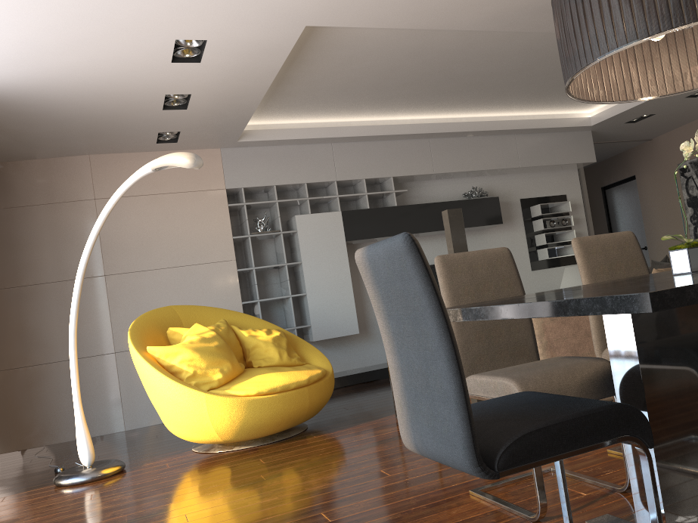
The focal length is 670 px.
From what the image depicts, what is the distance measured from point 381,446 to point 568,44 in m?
2.49

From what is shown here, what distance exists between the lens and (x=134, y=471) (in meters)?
4.21

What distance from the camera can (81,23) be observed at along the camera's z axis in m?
3.67

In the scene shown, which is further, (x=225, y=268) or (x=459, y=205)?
(x=459, y=205)

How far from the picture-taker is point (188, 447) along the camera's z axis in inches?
186

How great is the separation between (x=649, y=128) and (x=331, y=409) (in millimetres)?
5889

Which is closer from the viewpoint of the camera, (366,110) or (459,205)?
(366,110)

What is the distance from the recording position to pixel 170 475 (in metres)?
3.95

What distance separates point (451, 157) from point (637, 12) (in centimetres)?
570

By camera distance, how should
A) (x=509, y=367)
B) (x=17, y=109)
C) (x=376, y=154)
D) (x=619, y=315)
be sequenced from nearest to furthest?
(x=619, y=315) → (x=509, y=367) → (x=17, y=109) → (x=376, y=154)

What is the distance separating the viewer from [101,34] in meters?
3.82

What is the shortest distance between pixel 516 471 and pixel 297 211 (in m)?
5.88

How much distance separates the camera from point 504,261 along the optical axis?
109 inches

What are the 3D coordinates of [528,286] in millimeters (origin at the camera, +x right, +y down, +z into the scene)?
(2208, 311, 8007)

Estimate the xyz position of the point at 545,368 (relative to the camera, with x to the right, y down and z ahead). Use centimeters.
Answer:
(70, 38, 232)

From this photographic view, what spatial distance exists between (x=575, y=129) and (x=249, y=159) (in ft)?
13.1

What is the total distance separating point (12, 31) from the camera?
3.67 m

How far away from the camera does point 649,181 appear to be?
943 centimetres

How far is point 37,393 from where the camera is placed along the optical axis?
6014 millimetres

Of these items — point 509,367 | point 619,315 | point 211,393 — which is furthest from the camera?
point 211,393

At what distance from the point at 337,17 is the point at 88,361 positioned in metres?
3.86

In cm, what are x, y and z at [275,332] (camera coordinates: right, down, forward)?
(-55, 55, 515)
